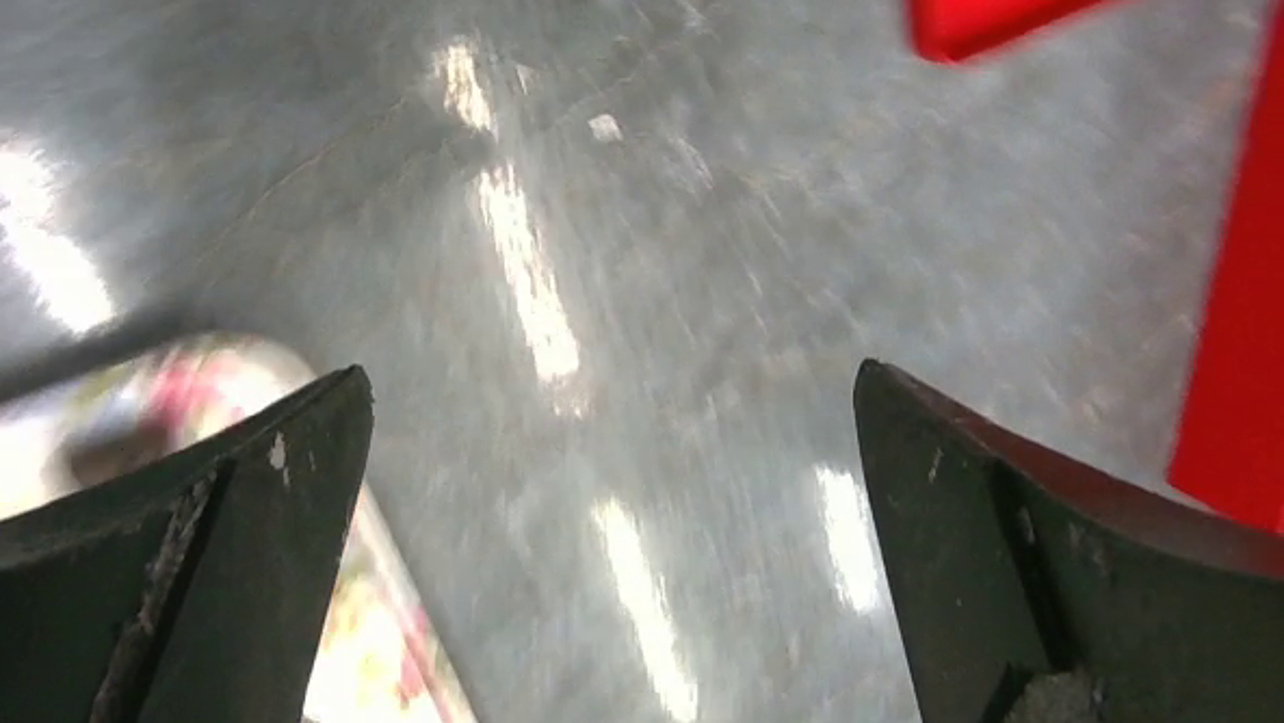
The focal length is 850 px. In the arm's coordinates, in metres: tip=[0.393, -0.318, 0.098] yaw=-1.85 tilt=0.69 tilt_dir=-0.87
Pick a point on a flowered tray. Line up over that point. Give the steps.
Flowered tray: at (384, 693)
Spot straight below the gripper: (470, 251)
Error right in the picture ≈ -0.035 m
Error up in the picture ≈ -0.138 m
Picture right, in the arm's axes = (cos(yaw), sin(yaw)) = (cos(-1.85), sin(-1.85)) = (-0.276, -0.961)
Picture up, in the arm's axes = (-sin(yaw), cos(yaw)) = (0.961, -0.276)
Move = error right · picture right + error up · picture up = -0.035 · (-0.276, -0.961) + (-0.138) · (0.961, -0.276) = (-0.123, 0.072) m
New position = tip + move = (0.393, -0.318) + (-0.123, 0.072) = (0.270, -0.246) m
Length of the move = √((-0.123)² + 0.072²) = 0.143 m
Lined up before moving (within 0.02 m)? 0.143 ≥ 0.02, so no
